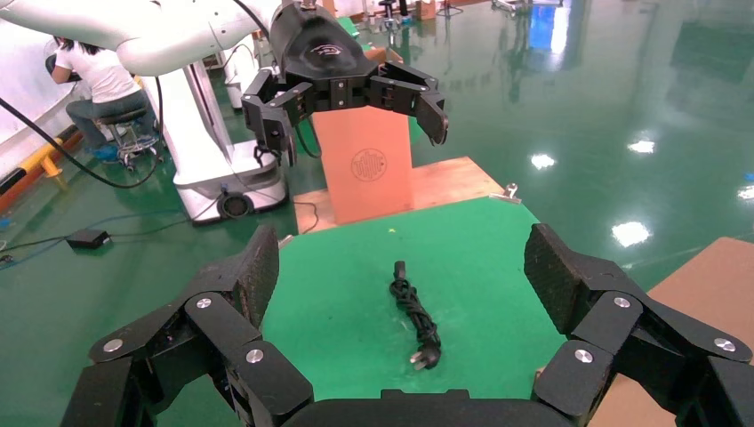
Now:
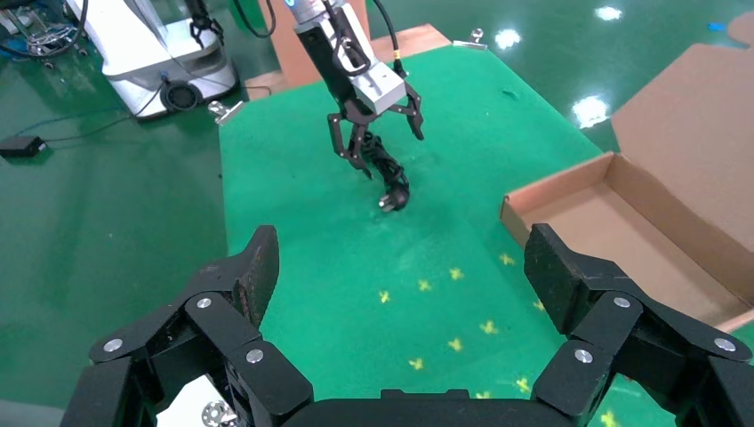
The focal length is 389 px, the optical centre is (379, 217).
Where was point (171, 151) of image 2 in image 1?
[216, 255]
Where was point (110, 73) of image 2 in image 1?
[180, 183]
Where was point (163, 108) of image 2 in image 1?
[217, 214]
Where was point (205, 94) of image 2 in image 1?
[256, 205]
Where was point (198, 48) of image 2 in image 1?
[258, 166]
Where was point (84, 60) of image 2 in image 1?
[160, 165]
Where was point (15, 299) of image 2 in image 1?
[41, 392]
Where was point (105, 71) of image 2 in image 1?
[176, 180]
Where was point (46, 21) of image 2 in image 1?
[138, 133]
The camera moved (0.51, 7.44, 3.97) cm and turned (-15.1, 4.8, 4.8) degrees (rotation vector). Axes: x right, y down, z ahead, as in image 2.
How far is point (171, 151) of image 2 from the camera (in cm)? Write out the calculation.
Match in image 1: (216, 255)
Lens distortion: small
With the camera's turn undone = (216, 255) rotated by (15.1, -4.8, -4.8) degrees = (175, 167)
Disparity in y = 167 − 151 = 16 px
Pixels from centre = 167 − 217 = -50 px
Depth = (focal length × move down − pixels from centre × move ahead) / disparity = (389 × 7.44 − (-50) × 3.97) / 16 = (2894.16 − (-198.5)) / 16 = 3092.66 / 16 = 193.3 cm
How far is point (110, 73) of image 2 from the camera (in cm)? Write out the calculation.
Match in image 1: (180, 183)
Lens distortion: small
With the camera's turn undone = (180, 183) rotated by (15.1, -4.8, -4.8) degrees = (117, 91)
Disparity in y = 91 − 73 = 18 px
Pixels from centre = 91 − 217 = -126 px
Depth = (focal length × move down − pixels from centre × move ahead) / disparity = (389 × 7.44 − (-126) × 3.97) / 18 = (2894.16 − (-500.22)) / 18 = 3394.38 / 18 = 188.6 cm
